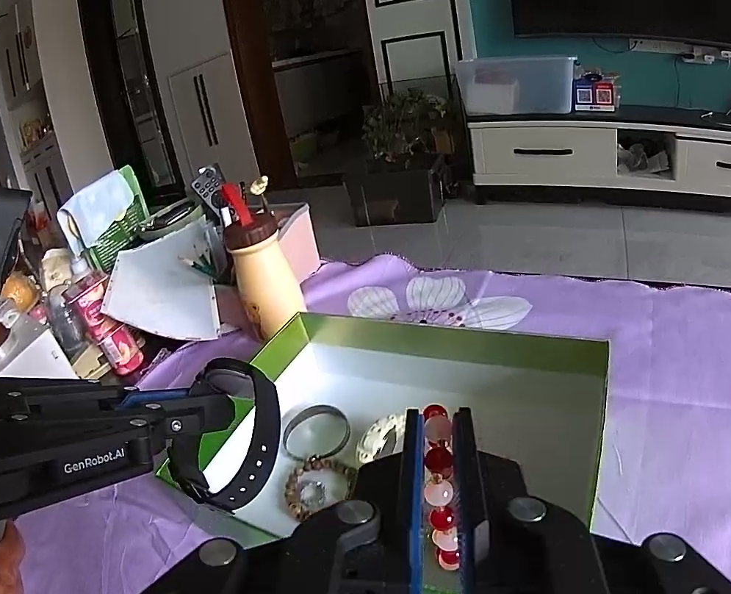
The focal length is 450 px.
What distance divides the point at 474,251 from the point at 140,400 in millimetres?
1485

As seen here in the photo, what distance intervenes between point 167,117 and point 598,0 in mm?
2785

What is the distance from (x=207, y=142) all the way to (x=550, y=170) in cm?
221.8

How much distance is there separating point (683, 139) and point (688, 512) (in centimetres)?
165.2

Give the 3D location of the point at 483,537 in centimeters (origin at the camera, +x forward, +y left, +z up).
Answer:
(6.7, -1.9, -4.1)

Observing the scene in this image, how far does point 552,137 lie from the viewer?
62.40 inches

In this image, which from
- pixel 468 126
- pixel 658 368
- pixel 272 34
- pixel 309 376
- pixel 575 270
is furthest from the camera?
pixel 272 34

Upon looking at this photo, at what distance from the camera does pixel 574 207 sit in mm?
1712

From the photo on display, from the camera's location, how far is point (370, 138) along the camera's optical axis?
6.543 feet

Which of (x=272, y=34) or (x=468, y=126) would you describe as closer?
(x=468, y=126)

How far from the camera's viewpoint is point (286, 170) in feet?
9.573

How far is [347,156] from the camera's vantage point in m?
3.131

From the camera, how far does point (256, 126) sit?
8.593ft

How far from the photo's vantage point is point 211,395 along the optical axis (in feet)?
0.698

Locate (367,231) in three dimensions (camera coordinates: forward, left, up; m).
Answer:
(1.952, -0.007, 0.284)

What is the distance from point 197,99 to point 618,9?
8.162 ft

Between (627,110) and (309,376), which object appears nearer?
(309,376)

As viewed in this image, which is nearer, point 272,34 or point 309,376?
point 309,376

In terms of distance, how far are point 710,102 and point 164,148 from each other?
368.5 cm

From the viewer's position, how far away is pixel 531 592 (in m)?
0.057

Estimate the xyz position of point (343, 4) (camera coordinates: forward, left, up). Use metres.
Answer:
(3.355, 0.293, 2.528)

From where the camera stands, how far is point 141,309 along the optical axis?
493 mm

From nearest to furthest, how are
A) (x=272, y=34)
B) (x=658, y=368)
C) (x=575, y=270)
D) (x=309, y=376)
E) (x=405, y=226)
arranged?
(x=658, y=368)
(x=309, y=376)
(x=575, y=270)
(x=405, y=226)
(x=272, y=34)
